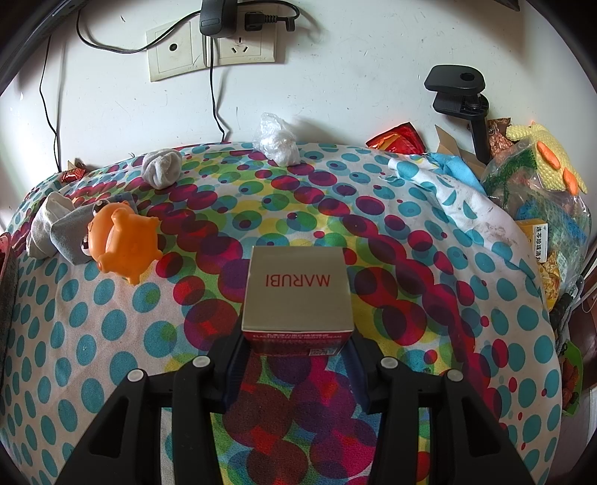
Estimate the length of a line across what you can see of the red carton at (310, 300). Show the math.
Physical size ≈ 4.4 cm
Opposite edges: (244, 300), (350, 301)
Apparent size = √((350 − 244)² + (301 − 300)²) = 106 px
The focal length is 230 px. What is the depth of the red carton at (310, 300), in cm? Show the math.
Distance = focal length × physical size ÷ apparent size = 230 × 4.4 ÷ 106 = 9.5 cm
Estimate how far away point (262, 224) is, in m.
0.182
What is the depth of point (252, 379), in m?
0.107
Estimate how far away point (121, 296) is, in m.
0.133
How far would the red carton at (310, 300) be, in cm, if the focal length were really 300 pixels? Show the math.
Distance = focal length × physical size ÷ apparent size = 300 × 4.4 ÷ 106 = 12.5 cm
